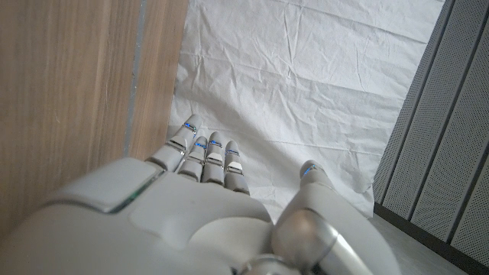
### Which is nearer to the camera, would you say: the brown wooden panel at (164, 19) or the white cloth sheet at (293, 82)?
the brown wooden panel

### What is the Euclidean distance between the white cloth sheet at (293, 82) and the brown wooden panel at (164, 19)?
39.7 centimetres

